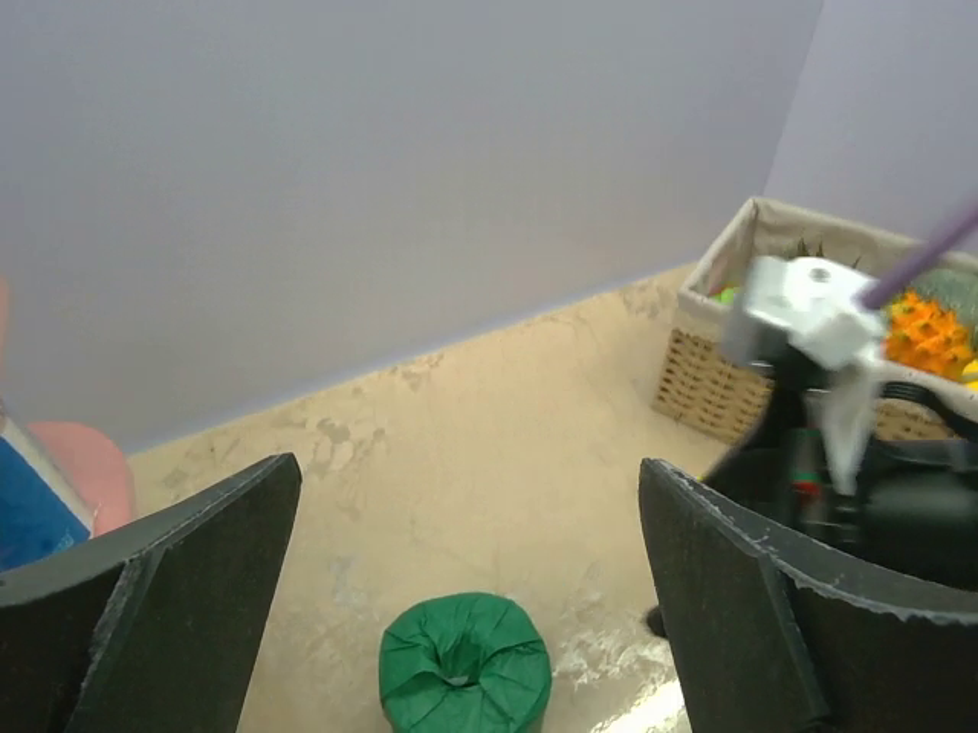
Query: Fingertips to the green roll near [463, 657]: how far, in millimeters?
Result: approximately 317 mm
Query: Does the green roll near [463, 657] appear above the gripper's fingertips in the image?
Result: no
